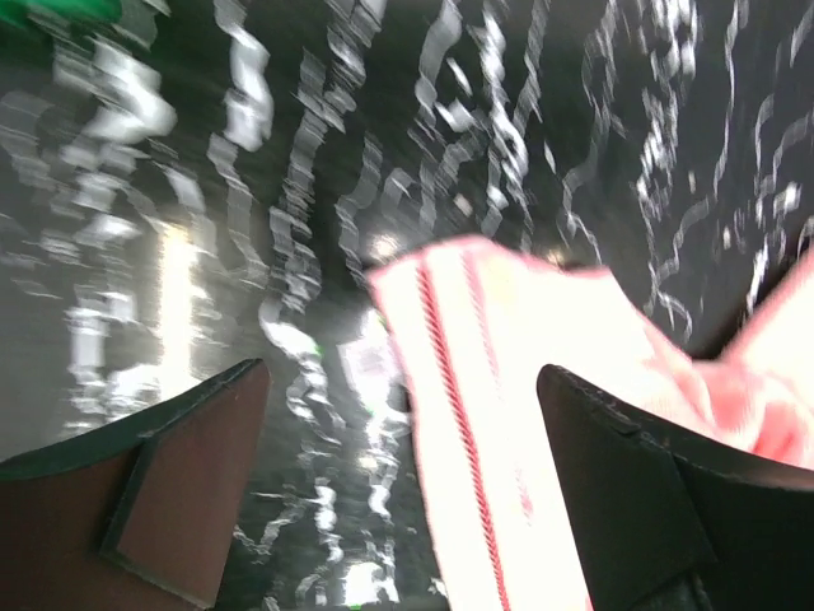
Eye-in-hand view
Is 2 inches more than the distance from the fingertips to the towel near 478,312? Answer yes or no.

no

